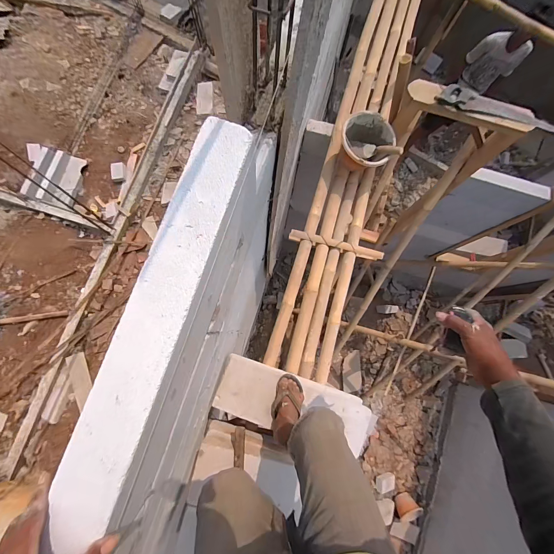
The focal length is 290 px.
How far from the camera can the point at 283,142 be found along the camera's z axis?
671mm

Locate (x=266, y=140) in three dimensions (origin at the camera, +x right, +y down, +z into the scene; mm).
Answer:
(-22, -300, 635)

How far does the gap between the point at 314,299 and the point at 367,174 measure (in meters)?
0.73

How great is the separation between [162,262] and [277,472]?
3.836 feet

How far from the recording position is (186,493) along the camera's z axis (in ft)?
3.83

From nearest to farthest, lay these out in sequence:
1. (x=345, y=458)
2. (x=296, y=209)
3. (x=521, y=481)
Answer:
(x=521, y=481), (x=345, y=458), (x=296, y=209)

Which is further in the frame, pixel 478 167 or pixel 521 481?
pixel 478 167

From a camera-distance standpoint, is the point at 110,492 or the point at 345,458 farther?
the point at 345,458

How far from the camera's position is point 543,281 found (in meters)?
2.13

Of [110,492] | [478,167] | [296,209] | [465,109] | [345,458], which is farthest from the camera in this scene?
[296,209]

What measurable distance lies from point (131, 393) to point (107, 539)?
0.15 meters

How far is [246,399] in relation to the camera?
3.804ft

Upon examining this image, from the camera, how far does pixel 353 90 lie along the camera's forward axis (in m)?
1.67

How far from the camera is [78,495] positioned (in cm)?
31.8

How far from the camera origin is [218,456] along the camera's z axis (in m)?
1.04

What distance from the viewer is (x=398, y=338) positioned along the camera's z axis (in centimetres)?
251.0

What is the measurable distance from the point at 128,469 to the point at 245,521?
38.9 cm

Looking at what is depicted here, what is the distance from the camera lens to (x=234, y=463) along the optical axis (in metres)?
1.04

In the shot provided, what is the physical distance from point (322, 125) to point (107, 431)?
1.74 m

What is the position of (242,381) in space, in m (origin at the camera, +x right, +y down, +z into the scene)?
(-0.140, 0.420, 1.163)

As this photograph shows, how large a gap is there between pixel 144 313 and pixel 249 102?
0.53 meters

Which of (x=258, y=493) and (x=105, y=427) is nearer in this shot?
(x=105, y=427)

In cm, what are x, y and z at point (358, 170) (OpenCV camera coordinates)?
(44.0, -57.6, 155.6)
